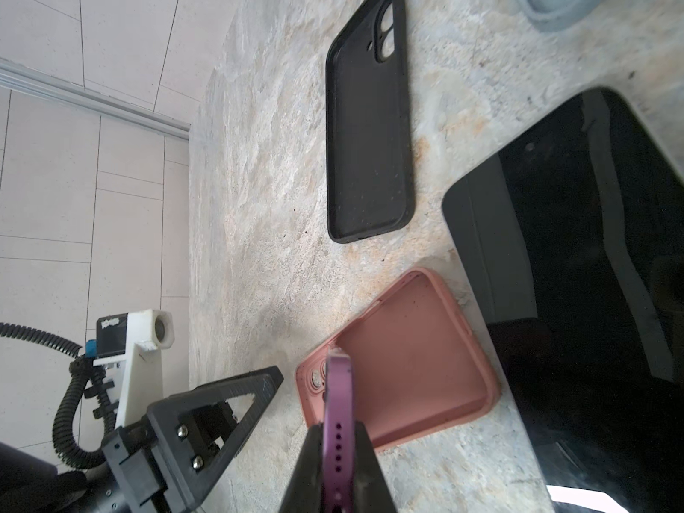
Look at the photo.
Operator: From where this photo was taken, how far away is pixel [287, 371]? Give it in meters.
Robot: approx. 0.265m
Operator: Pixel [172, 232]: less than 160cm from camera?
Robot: yes
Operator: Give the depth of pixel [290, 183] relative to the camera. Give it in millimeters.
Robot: approx. 291mm
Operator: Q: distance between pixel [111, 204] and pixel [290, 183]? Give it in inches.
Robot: approx. 20.9in
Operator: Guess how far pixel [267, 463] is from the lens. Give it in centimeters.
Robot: approx. 27.9cm
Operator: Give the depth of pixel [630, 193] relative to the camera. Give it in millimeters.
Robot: approx. 99mm
